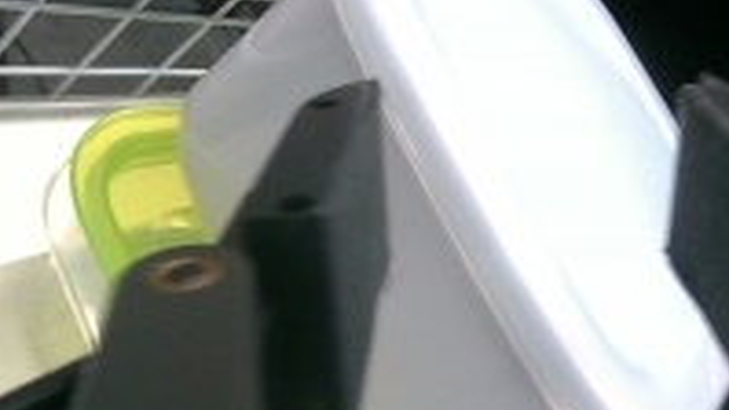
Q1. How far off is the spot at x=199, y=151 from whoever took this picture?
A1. 17.7cm

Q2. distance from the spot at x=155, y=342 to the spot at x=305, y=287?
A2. 1.6cm

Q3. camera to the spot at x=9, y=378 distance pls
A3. 18.3cm

